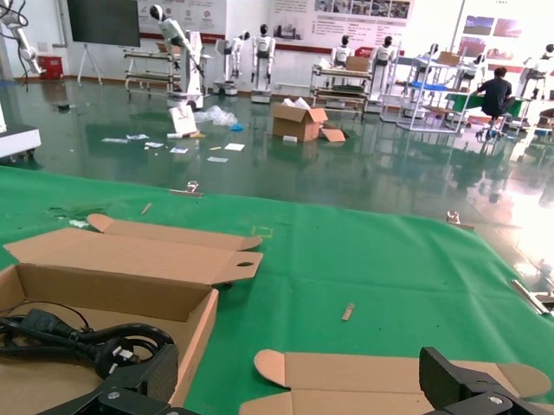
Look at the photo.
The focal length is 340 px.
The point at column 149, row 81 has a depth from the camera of 5.70 m.
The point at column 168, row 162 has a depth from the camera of 3.28 m.
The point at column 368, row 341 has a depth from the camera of 0.40 m.
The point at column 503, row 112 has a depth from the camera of 4.61 m.
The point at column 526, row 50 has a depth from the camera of 4.67 m.
